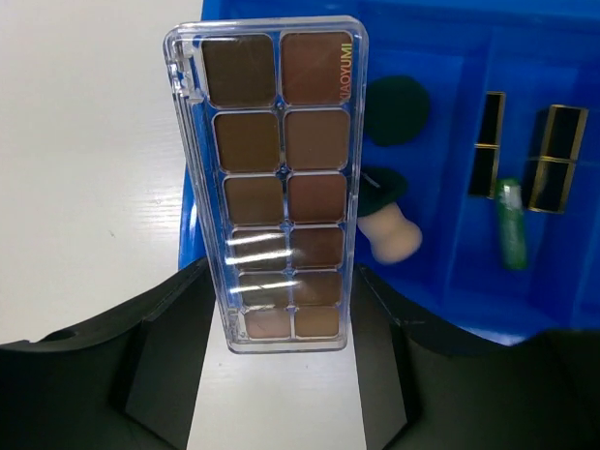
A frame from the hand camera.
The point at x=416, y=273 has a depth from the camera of 30.4 centimeters.
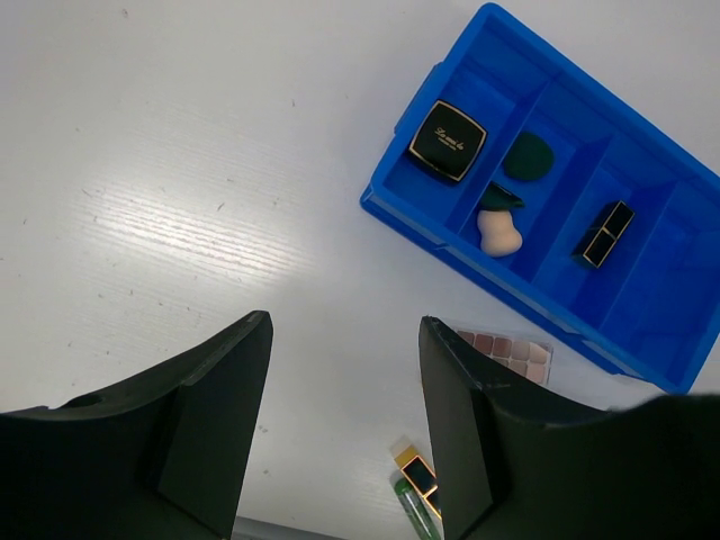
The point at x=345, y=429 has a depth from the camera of 42.5 centimeters.
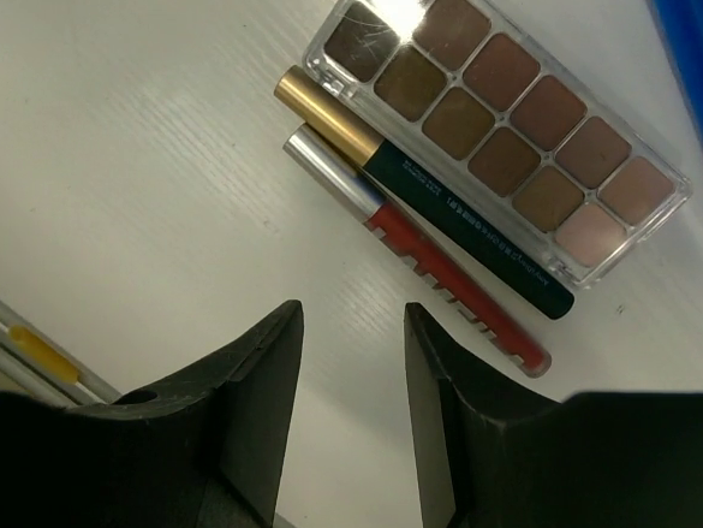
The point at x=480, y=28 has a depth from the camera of 14.6 centimeters.
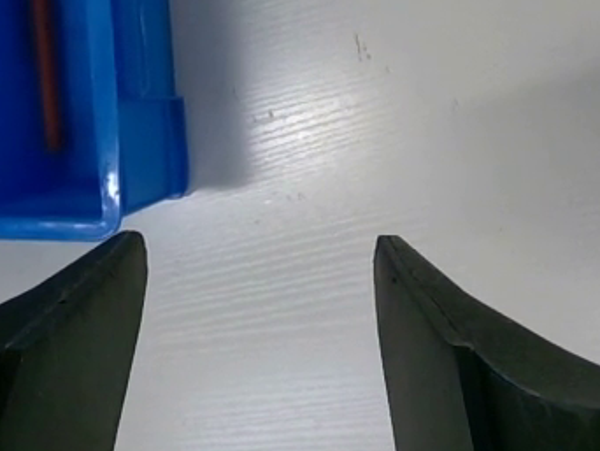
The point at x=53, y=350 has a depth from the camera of 9.4 centimeters.
